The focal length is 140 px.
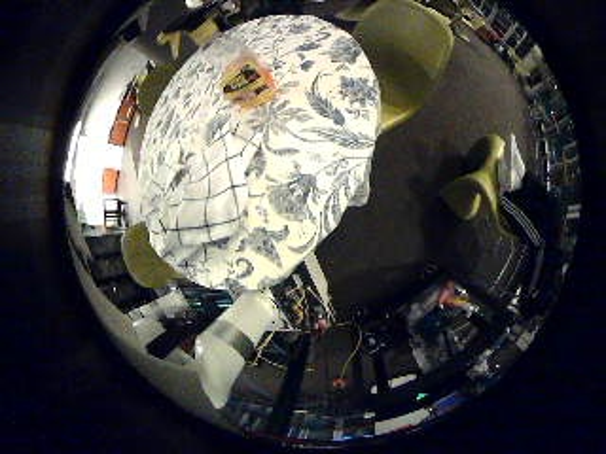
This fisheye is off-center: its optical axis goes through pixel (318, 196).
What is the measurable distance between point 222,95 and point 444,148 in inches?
56.48

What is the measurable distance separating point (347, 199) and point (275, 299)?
12.05 inches

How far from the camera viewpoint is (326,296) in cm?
77.0

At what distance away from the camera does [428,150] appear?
0.946 metres

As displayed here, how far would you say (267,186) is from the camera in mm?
238

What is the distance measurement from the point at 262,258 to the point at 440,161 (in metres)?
1.320

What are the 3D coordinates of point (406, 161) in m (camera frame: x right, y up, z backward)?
(0.627, 0.205, -0.963)

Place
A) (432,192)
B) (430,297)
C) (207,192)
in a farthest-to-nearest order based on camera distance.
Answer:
1. (432,192)
2. (430,297)
3. (207,192)

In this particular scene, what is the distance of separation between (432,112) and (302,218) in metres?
1.431

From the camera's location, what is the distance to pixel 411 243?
0.928 meters

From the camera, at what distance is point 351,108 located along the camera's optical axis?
23.1cm

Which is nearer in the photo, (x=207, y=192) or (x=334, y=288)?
(x=207, y=192)

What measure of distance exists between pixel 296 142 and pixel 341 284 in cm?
108.8

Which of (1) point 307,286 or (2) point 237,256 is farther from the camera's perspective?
(1) point 307,286

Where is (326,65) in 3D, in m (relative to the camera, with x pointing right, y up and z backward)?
(0.009, 0.263, -0.241)

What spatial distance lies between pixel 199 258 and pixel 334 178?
13.44 inches

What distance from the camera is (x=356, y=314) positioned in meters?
0.900

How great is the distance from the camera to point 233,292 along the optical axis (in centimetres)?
28.7

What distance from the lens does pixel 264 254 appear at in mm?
233

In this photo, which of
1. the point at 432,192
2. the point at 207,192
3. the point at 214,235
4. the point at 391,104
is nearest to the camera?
the point at 214,235

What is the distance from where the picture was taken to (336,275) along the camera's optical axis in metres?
0.954

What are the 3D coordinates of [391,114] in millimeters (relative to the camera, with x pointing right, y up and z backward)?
(297, 323, -536)

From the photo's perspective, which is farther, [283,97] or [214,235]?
[283,97]
